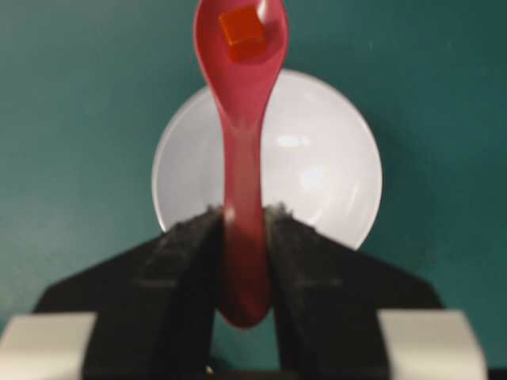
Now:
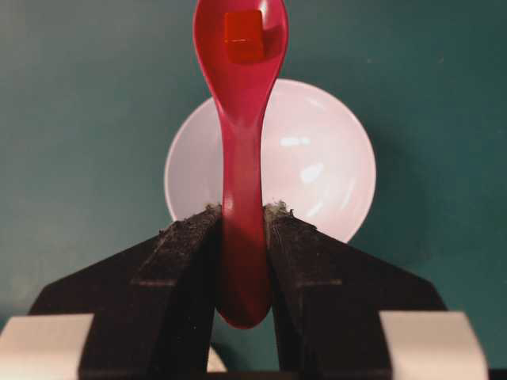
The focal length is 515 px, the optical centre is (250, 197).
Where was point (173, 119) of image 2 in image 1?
[163, 113]
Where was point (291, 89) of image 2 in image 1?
[291, 84]
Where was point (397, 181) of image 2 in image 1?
[403, 180]
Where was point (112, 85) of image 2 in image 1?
[96, 76]
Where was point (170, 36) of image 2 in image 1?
[158, 21]
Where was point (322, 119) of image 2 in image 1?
[323, 115]
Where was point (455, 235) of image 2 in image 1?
[464, 239]
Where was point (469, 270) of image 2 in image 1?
[479, 276]
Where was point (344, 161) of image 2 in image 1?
[348, 161]
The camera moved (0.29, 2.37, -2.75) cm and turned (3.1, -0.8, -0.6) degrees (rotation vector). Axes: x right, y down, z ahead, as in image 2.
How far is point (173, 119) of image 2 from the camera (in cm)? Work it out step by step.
In image 1: (163, 113)
Lens distortion: small
With the camera's turn undone = (163, 113) rotated by (-3.1, 0.8, 0.6) degrees = (172, 141)
Parallax in y = 141 − 119 = 22 px
Pixels from centre = 141 − 197 = -56 px
Depth = (focal length × move down − pixels from centre × move ahead) ÷ parallax = (515 × 2.37 − (-56) × (-2.75)) ÷ 22 = (1220.55 − 154) ÷ 22 = 1066.55 ÷ 22 = 48.5 cm
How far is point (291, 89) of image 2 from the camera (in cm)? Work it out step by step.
In image 1: (291, 84)
Lens distortion: small
With the camera's turn undone = (291, 84) rotated by (-3.1, 0.8, 0.6) degrees = (299, 113)
Parallax in y = 113 − 89 = 24 px
Pixels from centre = 113 − 197 = -84 px
Depth = (focal length × move down − pixels from centre × move ahead) ÷ parallax = (515 × 2.37 − (-84) × (-2.75)) ÷ 24 = (1220.55 − 231) ÷ 24 = 989.55 ÷ 24 = 41.2 cm
